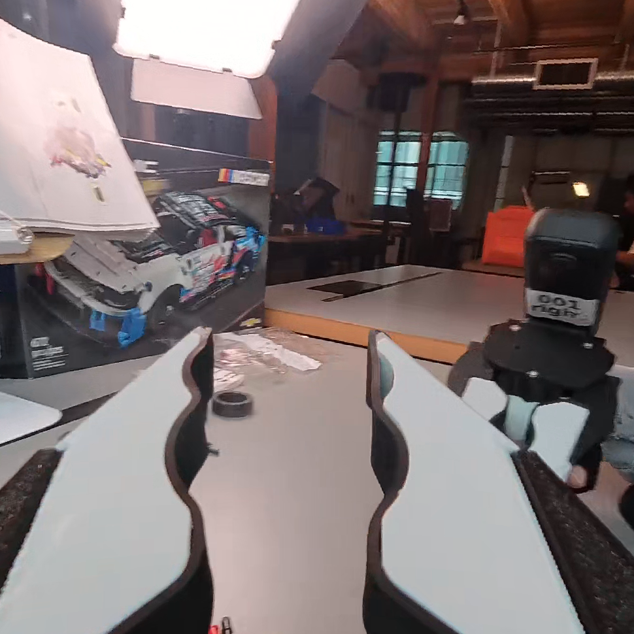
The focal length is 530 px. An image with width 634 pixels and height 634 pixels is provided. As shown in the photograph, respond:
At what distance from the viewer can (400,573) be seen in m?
0.07

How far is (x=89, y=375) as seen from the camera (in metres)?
0.60

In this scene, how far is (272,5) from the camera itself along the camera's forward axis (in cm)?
72.4

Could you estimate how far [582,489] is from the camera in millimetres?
293

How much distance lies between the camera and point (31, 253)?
1.517 ft

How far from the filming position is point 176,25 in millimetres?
722

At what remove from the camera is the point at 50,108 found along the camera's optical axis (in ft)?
1.71

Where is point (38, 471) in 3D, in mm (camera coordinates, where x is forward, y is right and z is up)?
(84, -47, -27)

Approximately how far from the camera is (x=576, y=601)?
65 millimetres

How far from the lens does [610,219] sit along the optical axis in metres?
0.29
